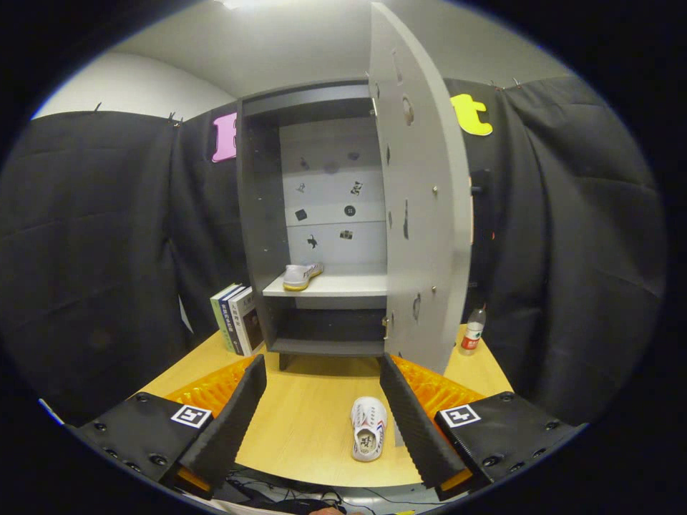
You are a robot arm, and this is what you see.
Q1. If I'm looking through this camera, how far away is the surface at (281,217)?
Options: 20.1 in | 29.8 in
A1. 29.8 in

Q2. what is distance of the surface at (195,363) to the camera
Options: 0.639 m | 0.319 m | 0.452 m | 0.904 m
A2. 0.639 m

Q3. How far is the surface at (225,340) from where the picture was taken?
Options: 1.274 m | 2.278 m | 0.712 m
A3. 0.712 m

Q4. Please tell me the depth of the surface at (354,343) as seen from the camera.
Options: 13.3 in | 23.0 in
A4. 23.0 in

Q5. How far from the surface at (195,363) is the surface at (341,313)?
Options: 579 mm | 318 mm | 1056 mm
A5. 579 mm

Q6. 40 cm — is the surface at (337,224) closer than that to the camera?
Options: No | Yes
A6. No

